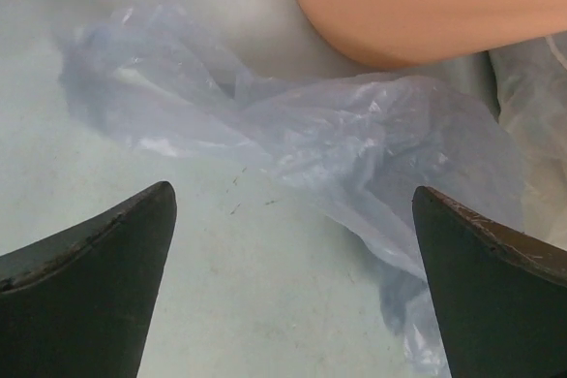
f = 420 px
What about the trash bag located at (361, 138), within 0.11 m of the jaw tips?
No

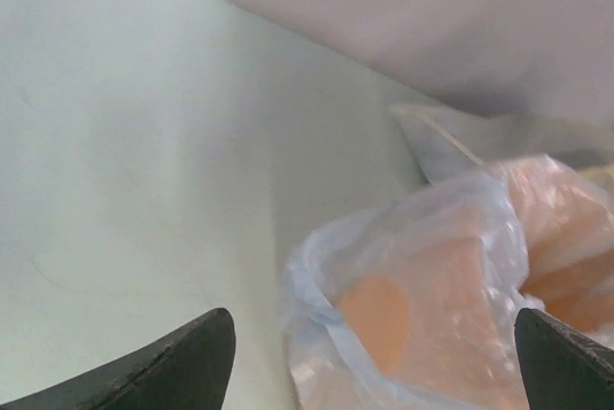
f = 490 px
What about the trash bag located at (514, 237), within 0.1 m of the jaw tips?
No

